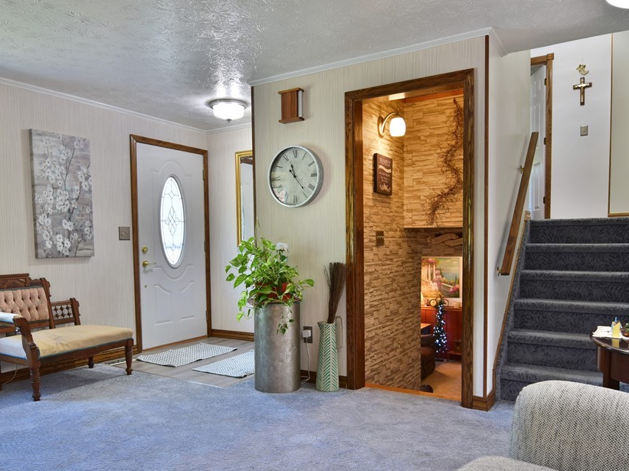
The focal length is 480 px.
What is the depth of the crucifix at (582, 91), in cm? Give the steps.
Edge pixels: (589, 81), (579, 105)
Physical span ~ 31.0 cm
Span in pixels = sqrt((589 - 579)**2 + (105 - 81)**2) = 26 px
Depth = focal length * physical span / span in pixels = 480 * 31.0 / 26 = 572.3 cm
